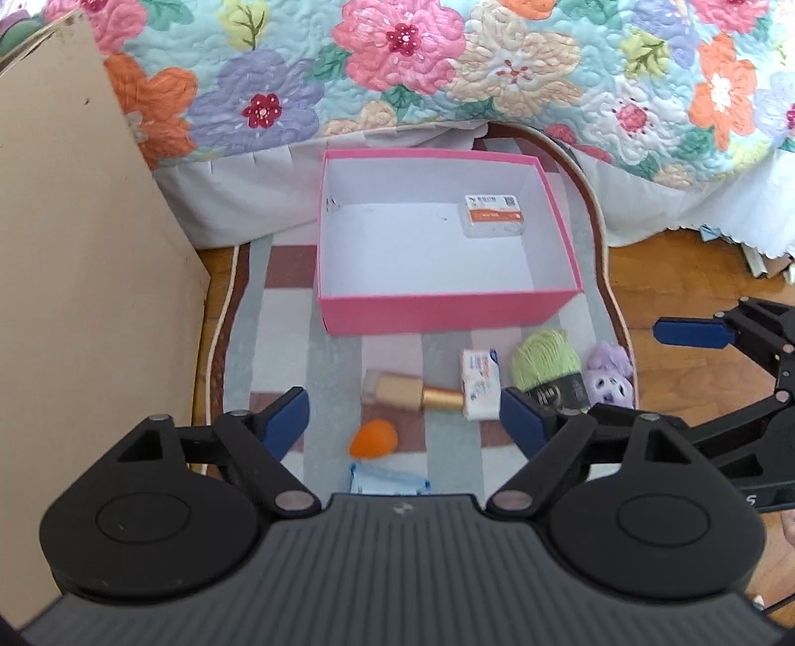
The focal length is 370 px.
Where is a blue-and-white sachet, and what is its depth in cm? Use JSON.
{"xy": [387, 481], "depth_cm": 35.2}
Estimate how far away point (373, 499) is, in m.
0.061
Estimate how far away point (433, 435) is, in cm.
39.3
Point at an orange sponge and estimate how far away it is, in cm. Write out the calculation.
Position in the image: (373, 438)
Edge pixels: (350, 444), (397, 433)
Apparent span = √((397 − 350)² + (444 − 433)²) = 48 px
Physical span ≈ 4.9 cm
Distance from the camera = focal length × physical span ÷ apparent span = 370 × 4.9 ÷ 48 = 37.8 cm
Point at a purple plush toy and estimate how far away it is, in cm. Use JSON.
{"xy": [610, 373], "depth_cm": 40.6}
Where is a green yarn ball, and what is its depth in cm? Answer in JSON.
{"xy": [546, 356], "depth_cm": 36.9}
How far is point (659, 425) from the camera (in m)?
0.076
